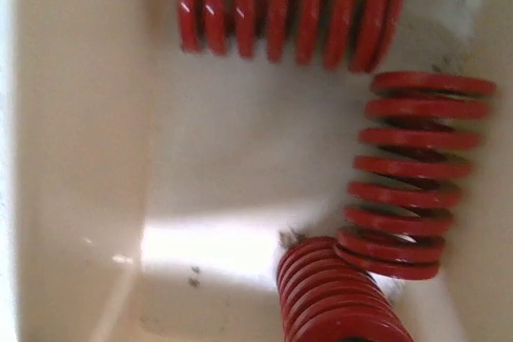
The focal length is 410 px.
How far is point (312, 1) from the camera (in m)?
0.095
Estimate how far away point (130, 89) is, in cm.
12.9
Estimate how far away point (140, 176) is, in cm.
13.6
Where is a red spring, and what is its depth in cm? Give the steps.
Location: (276, 5)
Endpoints: (179, 21), (396, 21)
Apparent size = 396 - 179 = 217 px
Real size ~ 5.2 cm
Depth = focal length * real size / apparent size = 410 * 5.2 / 217 = 9.8 cm
